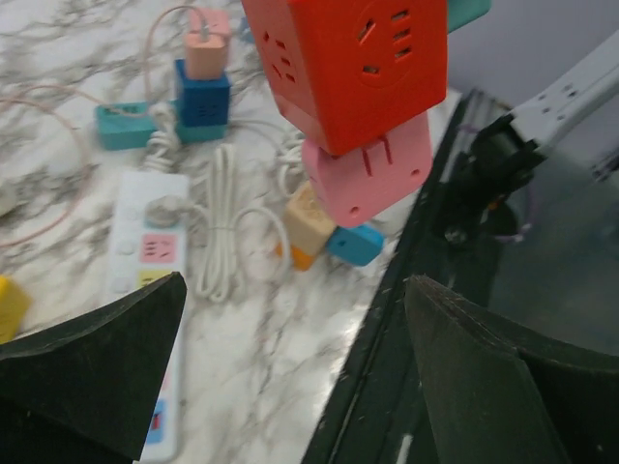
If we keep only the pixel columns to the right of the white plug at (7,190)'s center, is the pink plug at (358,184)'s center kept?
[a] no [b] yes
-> b
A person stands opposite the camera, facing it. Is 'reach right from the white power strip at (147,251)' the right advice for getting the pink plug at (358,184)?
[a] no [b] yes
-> a
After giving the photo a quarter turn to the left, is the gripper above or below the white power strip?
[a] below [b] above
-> b
